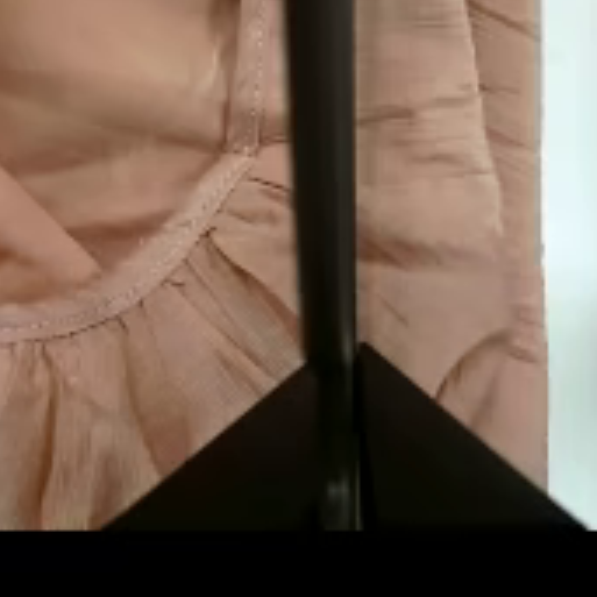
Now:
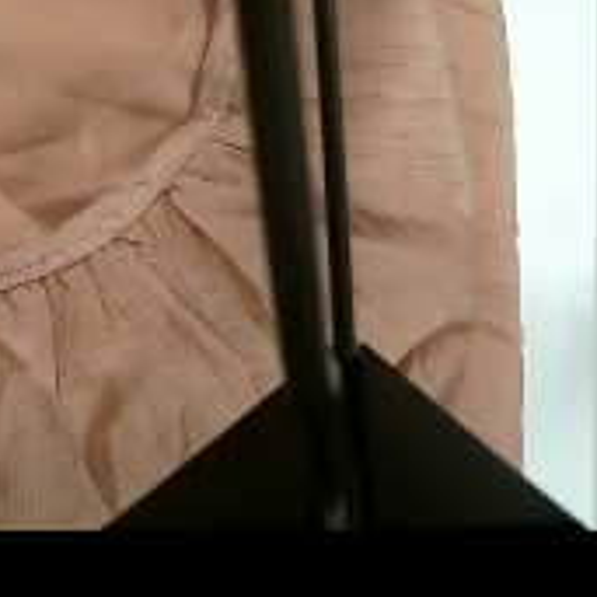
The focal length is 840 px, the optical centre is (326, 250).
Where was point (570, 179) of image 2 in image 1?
[589, 198]
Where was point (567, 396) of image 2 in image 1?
[590, 415]
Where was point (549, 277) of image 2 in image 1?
[570, 296]
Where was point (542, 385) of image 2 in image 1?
[566, 405]
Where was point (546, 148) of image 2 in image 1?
[564, 167]
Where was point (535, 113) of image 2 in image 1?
[553, 132]
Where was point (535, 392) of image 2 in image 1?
[559, 413]
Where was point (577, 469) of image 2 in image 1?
out of view
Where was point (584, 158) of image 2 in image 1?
out of view
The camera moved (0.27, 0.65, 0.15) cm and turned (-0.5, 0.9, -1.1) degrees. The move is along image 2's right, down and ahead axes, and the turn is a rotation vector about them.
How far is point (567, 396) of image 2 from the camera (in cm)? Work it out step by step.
Match in image 1: (590, 415)
Lens distortion: small
Without the rotation = (590, 415) rotated by (0.5, -0.9, 1.1) degrees = (572, 412)
Disparity in y = 412 - 396 = 16 px
Pixels from centre = 412 - 250 = 162 px
Depth = (focal length * move down - pixels from centre * move ahead) / disparity = (840 * 0.65 - 162 * 0.15) / 16 = (546 - 24.3) / 16 = 521.7 / 16 = 32.6 cm
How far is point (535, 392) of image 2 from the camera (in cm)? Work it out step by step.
Match in image 1: (559, 413)
Lens distortion: small
Without the rotation = (559, 413) rotated by (0.5, -0.9, 1.1) degrees = (541, 409)
Disparity in y = 409 - 392 = 17 px
Pixels from centre = 409 - 250 = 159 px
Depth = (focal length * move down - pixels from centre * move ahead) / disparity = (840 * 0.65 - 159 * 0.15) / 17 = (546 - 23.85) / 17 = 522.15 / 17 = 30.7 cm
